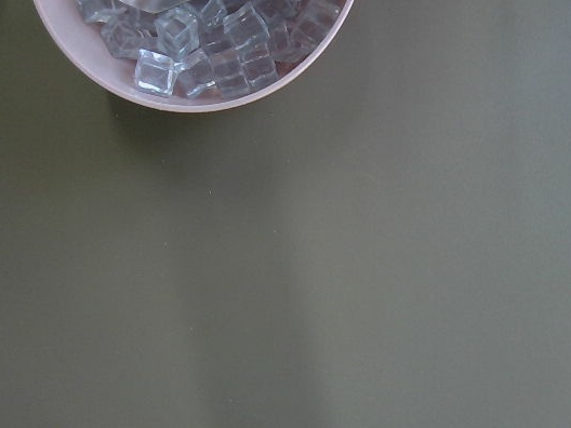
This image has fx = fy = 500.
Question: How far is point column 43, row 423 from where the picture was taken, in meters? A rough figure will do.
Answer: 0.42 m

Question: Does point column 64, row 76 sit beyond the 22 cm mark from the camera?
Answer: yep

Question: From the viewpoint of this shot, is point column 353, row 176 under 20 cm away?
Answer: nope

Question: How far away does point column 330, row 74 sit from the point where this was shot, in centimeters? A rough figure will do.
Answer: 37 cm

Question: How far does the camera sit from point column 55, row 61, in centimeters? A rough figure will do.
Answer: 39 cm

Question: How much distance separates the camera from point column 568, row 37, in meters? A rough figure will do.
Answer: 0.34 m

